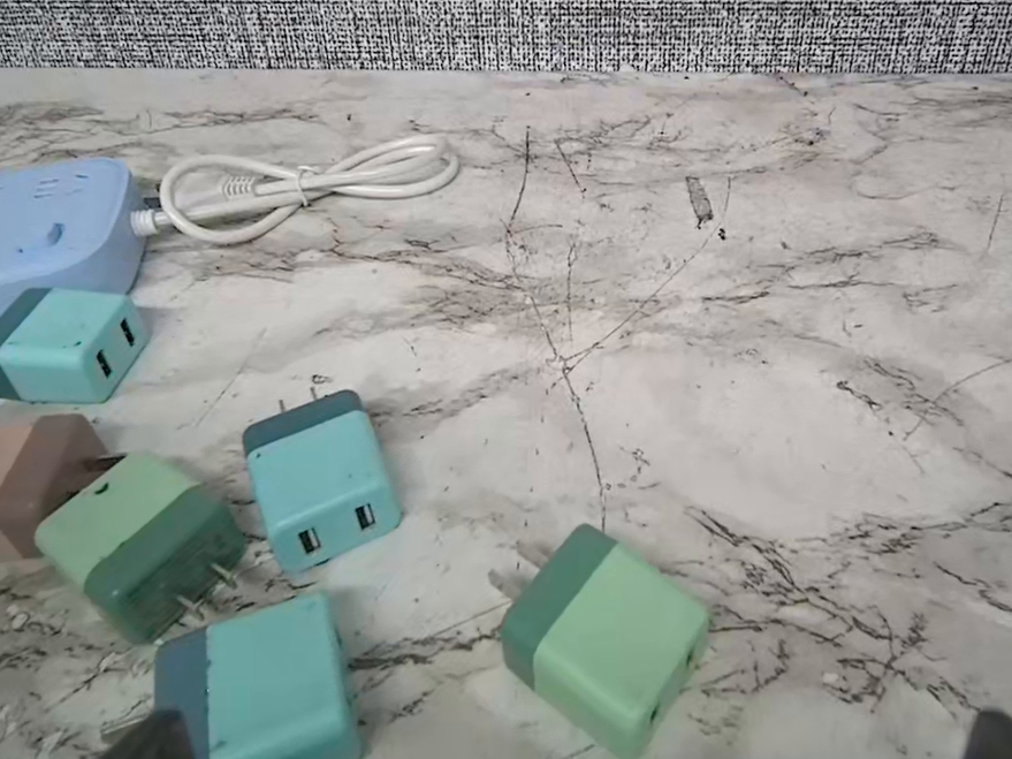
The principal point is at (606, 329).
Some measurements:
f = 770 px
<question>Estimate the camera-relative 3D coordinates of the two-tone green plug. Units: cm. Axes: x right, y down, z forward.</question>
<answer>(0.6, 8.6, 20.0)</answer>
